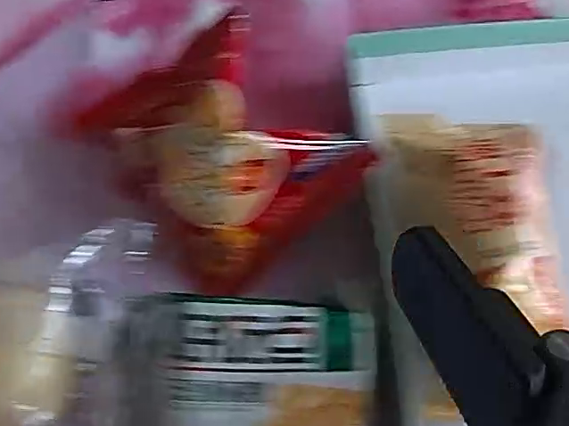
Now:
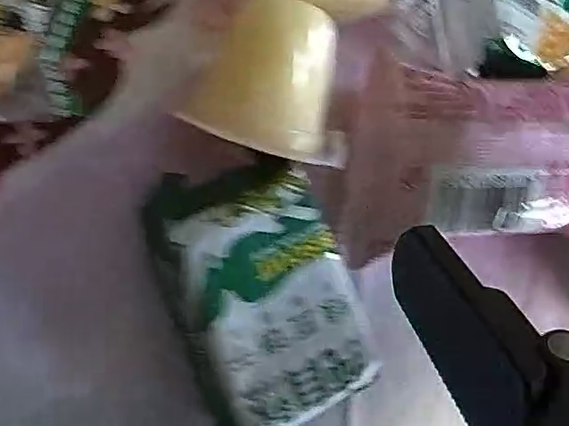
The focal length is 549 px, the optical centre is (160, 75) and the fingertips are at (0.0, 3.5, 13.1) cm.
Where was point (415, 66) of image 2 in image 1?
out of view
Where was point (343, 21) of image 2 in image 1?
out of view
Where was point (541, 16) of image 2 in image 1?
[270, 400]
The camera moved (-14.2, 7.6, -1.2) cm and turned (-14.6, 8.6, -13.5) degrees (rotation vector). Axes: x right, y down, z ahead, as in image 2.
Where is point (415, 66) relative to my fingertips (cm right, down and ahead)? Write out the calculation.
In image 1: out of view, so can't triangulate
Estimated depth ≈ 14.5 cm
Right of the camera ≈ 7.3 cm
Down from the camera ≈ -0.3 cm
From the fingertips = (right, down, depth) − fingertips = (7.3, -0.3, 14.5) − (0.0, 3.5, 13.1) = (7.3, -3.8, 1.4) cm
Between the fingers? no
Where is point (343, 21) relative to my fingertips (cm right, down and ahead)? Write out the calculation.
In image 1: out of view, so can't triangulate
Estimated depth ≈ 15.3 cm
Right of the camera ≈ 5.3 cm
Down from the camera ≈ -1.6 cm
From the fingertips = (right, down, depth) − fingertips = (5.3, -1.6, 15.3) − (0.0, 3.5, 13.1) = (5.3, -5.1, 2.2) cm
Between the fingers? no
